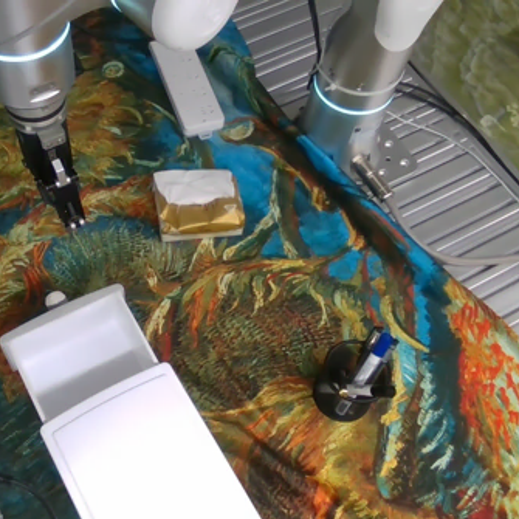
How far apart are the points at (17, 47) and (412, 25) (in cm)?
54.3
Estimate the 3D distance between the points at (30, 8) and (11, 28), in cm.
2.6
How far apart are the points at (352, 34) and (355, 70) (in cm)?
5.4
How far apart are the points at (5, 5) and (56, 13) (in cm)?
5.6
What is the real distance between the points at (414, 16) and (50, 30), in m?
0.500
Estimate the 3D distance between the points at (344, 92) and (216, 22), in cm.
45.4
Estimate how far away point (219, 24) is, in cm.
65.6
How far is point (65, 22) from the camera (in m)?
0.690
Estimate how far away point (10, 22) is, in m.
0.638
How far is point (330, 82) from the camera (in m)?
1.055
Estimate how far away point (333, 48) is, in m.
1.015
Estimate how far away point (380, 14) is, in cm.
90.4
